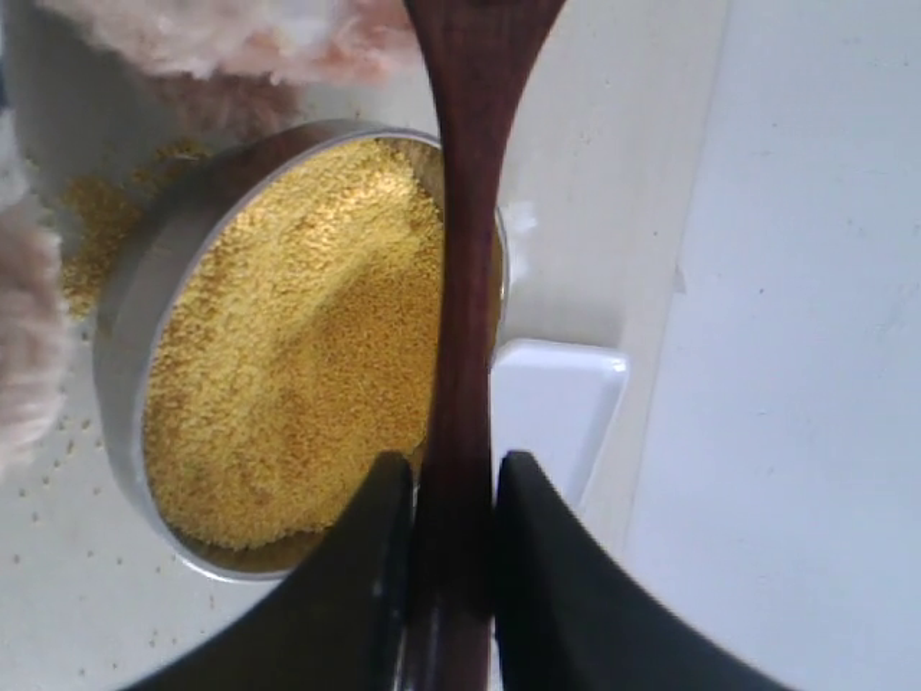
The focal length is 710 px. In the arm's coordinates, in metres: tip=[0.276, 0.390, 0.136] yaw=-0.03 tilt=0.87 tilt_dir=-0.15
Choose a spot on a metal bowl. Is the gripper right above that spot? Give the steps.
Metal bowl: at (123, 331)
Where the gripper would land: (116, 308)
Gap right in the picture ≈ -0.009 m
Gap up in the picture ≈ 0.004 m
Picture right, in the arm's axes = (cos(yaw), sin(yaw)) = (cos(-0.03), sin(-0.03)) = (1.000, -0.030)
Picture up, in the arm's axes = (-sin(yaw), cos(yaw)) = (0.030, 1.000)
Move = gap right · picture right + gap up · picture up = -0.009 · (1.000, -0.030) + 0.004 · (0.030, 1.000) = (-0.009, 0.004) m
New position = tip + move = (0.276, 0.390) + (-0.009, 0.004) = (0.267, 0.394) m
Distance to move = √((-0.009)² + 0.004²) = 0.010 m
Lined up (within 0.02 m)? 0.010 < 0.02, so yes
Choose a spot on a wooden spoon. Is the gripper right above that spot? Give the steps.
Wooden spoon: at (464, 287)
Where the gripper would land: (116, 308)
Gap right in the picture ≈ 0.000 m
Gap up in the picture ≈ 0.040 m
Picture right, in the arm's axes = (cos(yaw), sin(yaw)) = (cos(-0.03), sin(-0.03)) = (1.000, -0.030)
Picture up, in the arm's axes = (-sin(yaw), cos(yaw)) = (0.030, 1.000)
Move = gap right · picture right + gap up · picture up = 0.000 · (1.000, -0.030) + 0.040 · (0.030, 1.000) = (0.001, 0.040) m
New position = tip + move = (0.276, 0.390) + (0.001, 0.040) = (0.277, 0.430) m
Distance to move = √(0.001² + 0.040²) = 0.040 m
Lined up (within 0.02 m)? 0.040 ≥ 0.02, so no
